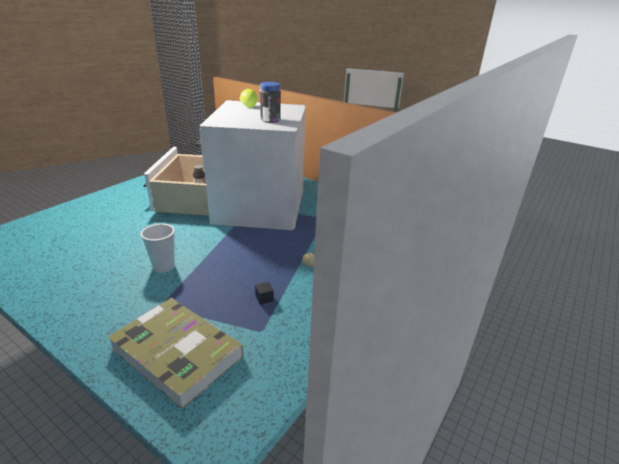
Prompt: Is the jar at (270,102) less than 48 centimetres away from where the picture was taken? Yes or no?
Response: no

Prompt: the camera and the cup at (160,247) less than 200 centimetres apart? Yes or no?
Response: yes

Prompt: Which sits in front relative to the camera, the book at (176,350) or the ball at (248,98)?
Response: book

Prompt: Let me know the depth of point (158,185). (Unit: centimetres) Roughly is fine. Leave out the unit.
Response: 129

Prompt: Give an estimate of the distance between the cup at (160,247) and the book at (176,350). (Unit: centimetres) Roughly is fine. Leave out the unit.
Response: 32

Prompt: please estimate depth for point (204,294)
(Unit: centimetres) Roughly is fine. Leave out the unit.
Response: 102

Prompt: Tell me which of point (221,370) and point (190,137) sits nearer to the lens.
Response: point (221,370)

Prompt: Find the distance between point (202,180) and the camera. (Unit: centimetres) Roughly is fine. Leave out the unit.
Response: 144

